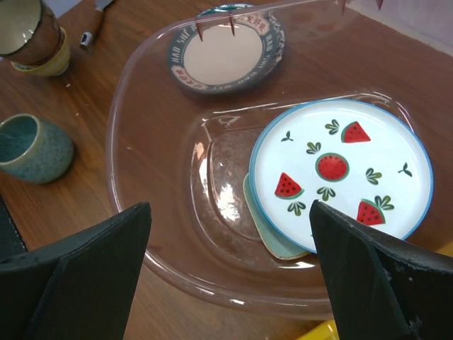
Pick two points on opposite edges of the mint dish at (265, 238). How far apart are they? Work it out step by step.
True size: about 10.7 cm
Edges: (243, 192), (294, 259)
Size in pixels = sqrt((294 - 243)^2 + (259 - 192)^2) = 84 px
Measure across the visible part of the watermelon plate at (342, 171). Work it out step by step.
True size: about 20.9 cm
Edges: (251, 185), (428, 160)
Size in pixels = sqrt((428 - 251)^2 + (185 - 160)^2) = 179 px
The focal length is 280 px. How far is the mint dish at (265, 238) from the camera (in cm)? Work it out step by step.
Depth = focal length * true size / size in pixels = 280 * 10.7 / 84 = 35.7 cm
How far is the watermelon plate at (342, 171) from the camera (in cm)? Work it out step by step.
Depth = focal length * true size / size in pixels = 280 * 20.9 / 179 = 32.7 cm
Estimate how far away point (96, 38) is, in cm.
61.6
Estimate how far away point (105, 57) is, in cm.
58.7
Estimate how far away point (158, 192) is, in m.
0.439
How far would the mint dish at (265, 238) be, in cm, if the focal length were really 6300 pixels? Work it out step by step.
Depth = focal length * true size / size in pixels = 6300 * 10.7 / 84 = 802.5 cm
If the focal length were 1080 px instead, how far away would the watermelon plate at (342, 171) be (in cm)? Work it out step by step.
Depth = focal length * true size / size in pixels = 1080 * 20.9 / 179 = 126.1 cm
